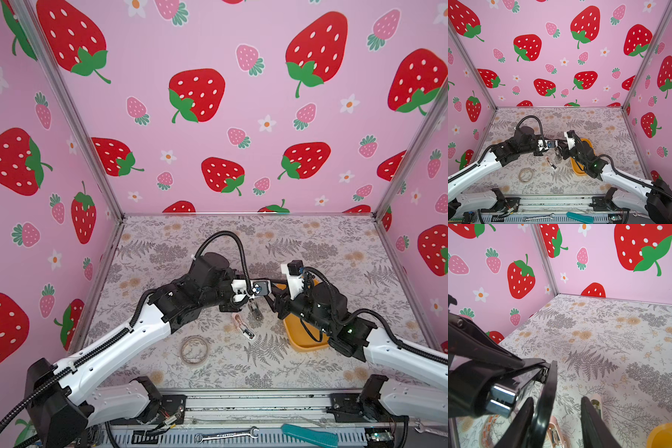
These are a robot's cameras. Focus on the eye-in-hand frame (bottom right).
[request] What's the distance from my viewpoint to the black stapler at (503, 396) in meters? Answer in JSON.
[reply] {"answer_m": 0.084}
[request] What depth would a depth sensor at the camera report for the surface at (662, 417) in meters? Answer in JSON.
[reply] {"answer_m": 0.250}
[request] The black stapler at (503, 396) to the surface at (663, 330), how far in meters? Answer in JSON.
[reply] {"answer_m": 0.465}
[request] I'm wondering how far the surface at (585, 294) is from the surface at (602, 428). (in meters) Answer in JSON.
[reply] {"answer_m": 0.714}
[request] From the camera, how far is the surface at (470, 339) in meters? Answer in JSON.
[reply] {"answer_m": 0.085}
